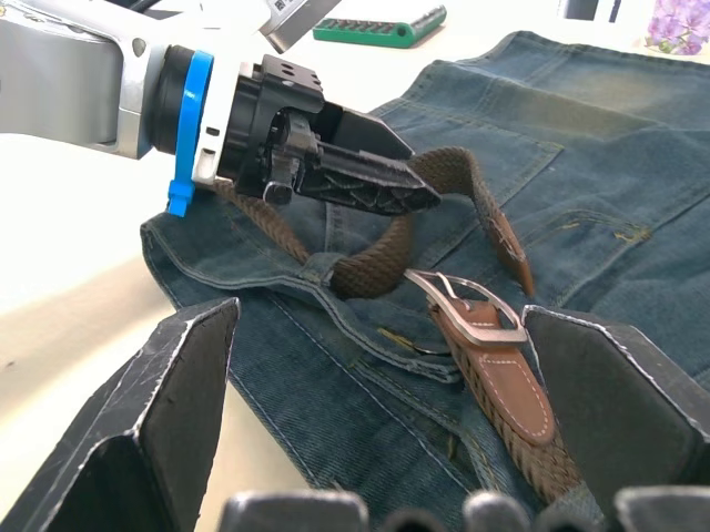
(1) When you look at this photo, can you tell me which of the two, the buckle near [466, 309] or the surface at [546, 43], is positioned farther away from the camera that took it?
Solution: the surface at [546, 43]
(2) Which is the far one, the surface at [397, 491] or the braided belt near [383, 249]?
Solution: the braided belt near [383, 249]
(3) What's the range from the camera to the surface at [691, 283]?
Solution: 0.194 m
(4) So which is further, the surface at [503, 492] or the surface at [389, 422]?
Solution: the surface at [389, 422]
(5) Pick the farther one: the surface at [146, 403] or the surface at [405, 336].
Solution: the surface at [405, 336]
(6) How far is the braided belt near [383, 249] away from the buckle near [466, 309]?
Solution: 0.053 m
